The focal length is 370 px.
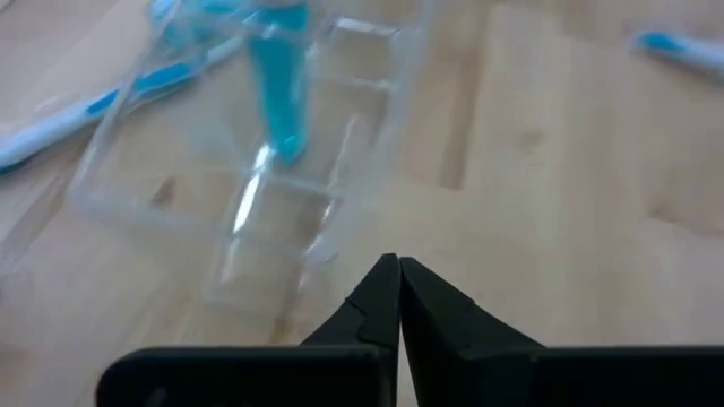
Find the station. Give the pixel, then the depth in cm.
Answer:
[250,170], 16.7 cm

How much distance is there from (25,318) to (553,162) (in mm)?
231

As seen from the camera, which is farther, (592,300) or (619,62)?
(619,62)

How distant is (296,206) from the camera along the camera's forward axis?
0.160 m

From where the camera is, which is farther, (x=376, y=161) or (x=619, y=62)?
(x=619, y=62)

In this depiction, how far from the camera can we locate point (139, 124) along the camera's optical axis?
6.90 inches

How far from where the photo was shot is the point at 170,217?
154 mm

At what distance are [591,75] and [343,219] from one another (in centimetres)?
17.5

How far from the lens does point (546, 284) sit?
151mm

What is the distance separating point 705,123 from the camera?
0.201m

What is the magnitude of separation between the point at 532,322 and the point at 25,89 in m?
0.259

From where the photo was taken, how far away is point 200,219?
154mm

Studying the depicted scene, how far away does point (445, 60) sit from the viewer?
21.2 cm

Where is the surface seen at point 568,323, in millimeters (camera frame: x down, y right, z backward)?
(46, 80, -144)

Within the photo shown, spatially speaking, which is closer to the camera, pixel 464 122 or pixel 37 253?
pixel 37 253

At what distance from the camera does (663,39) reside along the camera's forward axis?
0.727 feet

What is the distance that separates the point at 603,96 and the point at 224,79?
0.211 m

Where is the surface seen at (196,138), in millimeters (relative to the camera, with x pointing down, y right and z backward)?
(-33, -81, -174)
